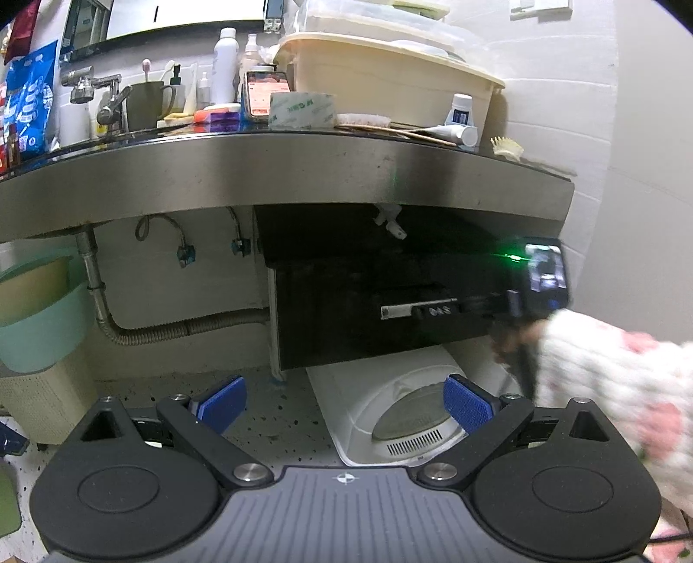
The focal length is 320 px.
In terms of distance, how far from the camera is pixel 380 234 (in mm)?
512

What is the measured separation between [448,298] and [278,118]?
38.3 cm

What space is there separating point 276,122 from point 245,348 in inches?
32.10

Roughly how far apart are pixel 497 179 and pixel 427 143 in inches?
4.59

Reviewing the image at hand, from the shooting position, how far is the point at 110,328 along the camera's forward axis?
0.537m

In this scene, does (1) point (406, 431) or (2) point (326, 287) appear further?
(1) point (406, 431)

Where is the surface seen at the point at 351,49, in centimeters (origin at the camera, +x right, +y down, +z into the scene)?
(0.7, -39.2, 38.9)

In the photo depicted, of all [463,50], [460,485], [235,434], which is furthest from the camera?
[235,434]

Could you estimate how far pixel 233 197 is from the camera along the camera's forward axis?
28.6cm

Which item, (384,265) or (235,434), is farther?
(235,434)

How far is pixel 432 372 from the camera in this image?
620 mm

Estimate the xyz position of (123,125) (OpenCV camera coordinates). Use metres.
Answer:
(-0.497, -0.389, 0.507)

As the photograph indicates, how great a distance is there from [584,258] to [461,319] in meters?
0.257

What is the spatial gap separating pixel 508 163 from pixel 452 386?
353 mm

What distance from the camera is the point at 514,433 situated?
2.97 inches

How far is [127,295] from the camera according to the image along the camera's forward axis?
754 mm

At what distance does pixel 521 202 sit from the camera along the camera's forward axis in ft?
1.302

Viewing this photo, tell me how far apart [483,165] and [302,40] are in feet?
1.072

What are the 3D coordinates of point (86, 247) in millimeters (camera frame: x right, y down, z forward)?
(-475, -97, 439)

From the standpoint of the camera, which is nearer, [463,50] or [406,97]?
[406,97]

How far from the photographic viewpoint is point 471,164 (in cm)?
34.2

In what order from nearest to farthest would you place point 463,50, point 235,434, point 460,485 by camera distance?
point 460,485, point 463,50, point 235,434

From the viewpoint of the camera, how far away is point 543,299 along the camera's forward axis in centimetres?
25.8
